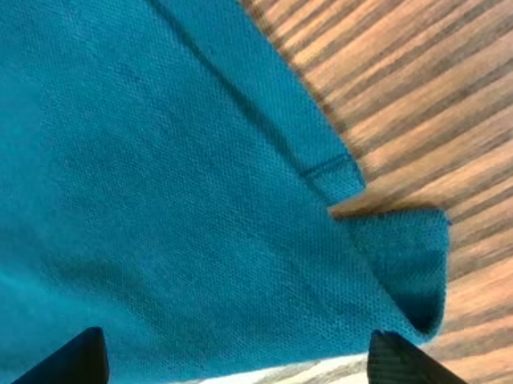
Estimate how far the fabric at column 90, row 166 sits to the left or right of the gripper tips.
Answer:
The side-to-side move that centers the gripper on the fabric is 2.0 inches left.
how much further forward from fingertips to the fabric
Answer:
The fabric lies ahead of the gripper tips, along the gripper axis, by 2.2 inches.
In this wrist-cam shot, should you move up or down to point straight at the fabric?
Answer:
In the wrist camera frame, the gripper points at the fabric by going up.
